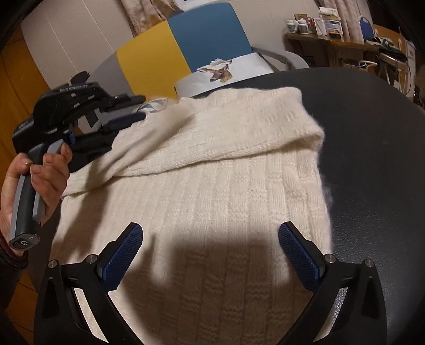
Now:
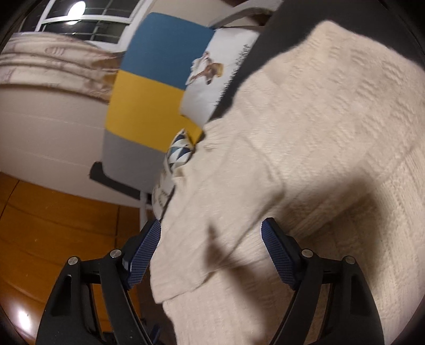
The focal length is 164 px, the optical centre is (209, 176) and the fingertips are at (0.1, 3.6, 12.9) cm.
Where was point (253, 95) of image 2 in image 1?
[220, 97]
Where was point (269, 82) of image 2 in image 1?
[235, 96]
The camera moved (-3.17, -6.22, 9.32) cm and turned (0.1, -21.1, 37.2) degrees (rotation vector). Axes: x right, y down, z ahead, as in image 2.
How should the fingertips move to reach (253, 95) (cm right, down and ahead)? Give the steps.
Same point in image 1: (220, 97)
Lens distortion: too large to triangulate
Estimated depth ~ 18.1 cm
Right of the camera ~ 5.5 cm
Down from the camera ~ -10.1 cm
From the fingertips = (right, down, depth) - fingertips = (5.5, -10.1, 18.1) - (0.1, 3.6, 12.9) = (5.4, -13.7, 5.2) cm
Between the fingers? no
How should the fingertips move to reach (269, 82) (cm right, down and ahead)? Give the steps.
Same point in image 1: (235, 96)
Lens distortion: too large to triangulate
Estimated depth ~ 15.8 cm
Right of the camera ~ 7.0 cm
Down from the camera ~ -11.0 cm
From the fingertips = (right, down, depth) - fingertips = (7.0, -11.0, 15.8) - (0.1, 3.6, 12.9) = (6.9, -14.6, 2.9) cm
Between the fingers? no
